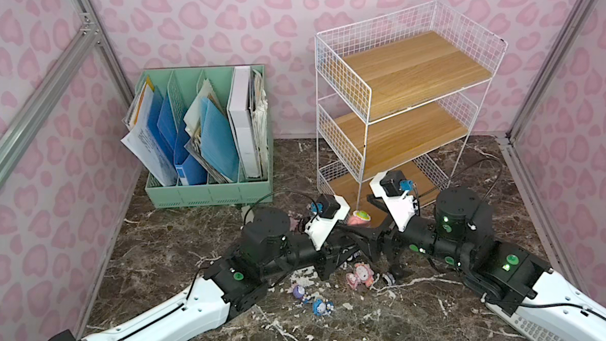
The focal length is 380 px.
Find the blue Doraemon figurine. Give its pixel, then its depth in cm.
(320, 307), 86.0 cm
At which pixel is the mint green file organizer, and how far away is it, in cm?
(219, 193), 103.1 cm
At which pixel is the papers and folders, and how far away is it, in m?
(213, 143), 0.957 m
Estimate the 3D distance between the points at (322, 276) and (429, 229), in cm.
19.6
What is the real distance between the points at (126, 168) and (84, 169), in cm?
20.8
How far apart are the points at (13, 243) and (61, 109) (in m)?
0.314
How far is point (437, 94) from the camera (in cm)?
73.7
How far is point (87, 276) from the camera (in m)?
0.963
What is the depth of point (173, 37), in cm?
100.4
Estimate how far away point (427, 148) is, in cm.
86.7
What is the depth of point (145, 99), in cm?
97.2
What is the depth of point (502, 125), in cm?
125.1
